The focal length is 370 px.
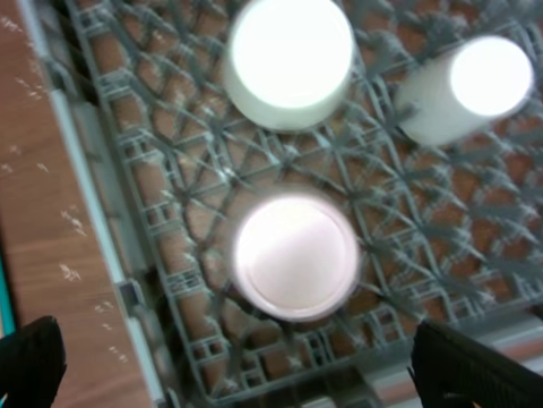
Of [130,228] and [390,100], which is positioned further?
[390,100]

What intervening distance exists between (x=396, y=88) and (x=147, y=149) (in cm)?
25.4

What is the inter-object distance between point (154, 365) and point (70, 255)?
0.556 feet

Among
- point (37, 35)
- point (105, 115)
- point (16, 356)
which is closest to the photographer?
point (16, 356)

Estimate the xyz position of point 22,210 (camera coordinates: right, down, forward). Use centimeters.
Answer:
(-26.8, 0.7, 37.0)

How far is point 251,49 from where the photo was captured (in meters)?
0.285

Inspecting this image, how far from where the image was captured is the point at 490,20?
1.185 ft

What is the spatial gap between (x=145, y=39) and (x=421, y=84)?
0.880 feet

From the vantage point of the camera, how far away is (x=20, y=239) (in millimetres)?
369

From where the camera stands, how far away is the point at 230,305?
0.376 metres

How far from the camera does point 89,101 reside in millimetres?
328

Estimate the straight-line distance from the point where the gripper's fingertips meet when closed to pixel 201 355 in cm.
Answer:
30.5

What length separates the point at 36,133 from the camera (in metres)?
0.371

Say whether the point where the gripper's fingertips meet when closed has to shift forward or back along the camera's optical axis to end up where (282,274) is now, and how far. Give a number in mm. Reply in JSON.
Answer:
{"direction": "forward", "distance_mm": 192}

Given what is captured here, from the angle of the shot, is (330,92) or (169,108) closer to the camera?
(330,92)

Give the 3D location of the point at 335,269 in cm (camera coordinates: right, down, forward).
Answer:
(4.8, 5.0, 28.8)

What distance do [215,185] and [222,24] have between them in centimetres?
16.8

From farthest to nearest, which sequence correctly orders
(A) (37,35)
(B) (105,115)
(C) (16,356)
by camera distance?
(B) (105,115) → (A) (37,35) → (C) (16,356)

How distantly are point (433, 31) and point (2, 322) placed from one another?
533 mm

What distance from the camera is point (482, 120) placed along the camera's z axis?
0.280 meters

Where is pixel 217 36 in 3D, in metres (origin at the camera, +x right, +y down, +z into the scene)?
(-0.055, -0.169, 0.366)

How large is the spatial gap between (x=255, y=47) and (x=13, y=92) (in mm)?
280

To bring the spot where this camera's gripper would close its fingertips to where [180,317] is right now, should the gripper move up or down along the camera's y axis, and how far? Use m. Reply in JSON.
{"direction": "down", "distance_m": 0.081}

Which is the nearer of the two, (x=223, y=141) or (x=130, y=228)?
(x=130, y=228)

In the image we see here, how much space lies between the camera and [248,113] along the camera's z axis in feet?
1.061

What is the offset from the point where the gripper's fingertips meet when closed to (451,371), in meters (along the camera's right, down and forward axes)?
(0.048, 0.001, -0.012)

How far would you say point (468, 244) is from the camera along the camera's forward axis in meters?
0.382
